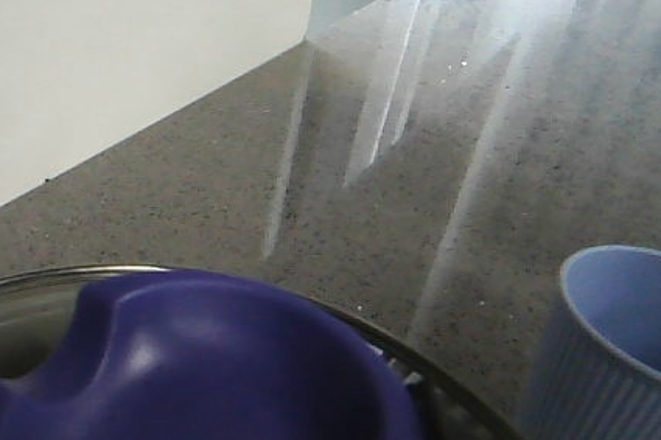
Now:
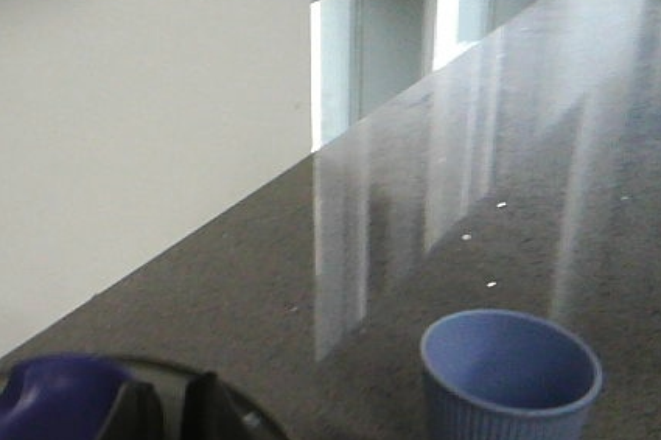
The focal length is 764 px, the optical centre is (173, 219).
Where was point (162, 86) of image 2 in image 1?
out of view
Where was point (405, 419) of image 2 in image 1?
[451, 370]
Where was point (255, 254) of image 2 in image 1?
[246, 150]
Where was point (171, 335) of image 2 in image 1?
[150, 239]
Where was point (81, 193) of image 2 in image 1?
[49, 40]
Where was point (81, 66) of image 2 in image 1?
out of view
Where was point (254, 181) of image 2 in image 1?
[241, 64]
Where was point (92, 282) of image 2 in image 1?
[47, 162]
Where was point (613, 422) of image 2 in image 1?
out of view
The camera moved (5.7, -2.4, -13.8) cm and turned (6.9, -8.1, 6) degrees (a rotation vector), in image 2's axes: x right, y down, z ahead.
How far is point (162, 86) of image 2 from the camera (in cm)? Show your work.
Same point in image 1: out of view, so can't triangulate
Estimated depth ≈ 63.2 cm
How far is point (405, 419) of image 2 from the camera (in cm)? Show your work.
Same point in image 1: (451, 370)
Lens distortion: small
Without the rotation = (451, 370) rotated by (-6.9, 8.1, -6) degrees = (613, 443)
Parallax in x = 613 − 405 = 208 px
Pixels from centre = 613 − 173 = 440 px
Depth = (focal length × move right − pixels from centre × move ahead) ÷ parallax = (764 × 5.7 − 440 × (-13.8)) ÷ 208 = (4354.8 − (-6072)) ÷ 208 = 10426.8 ÷ 208 = 50.1 cm
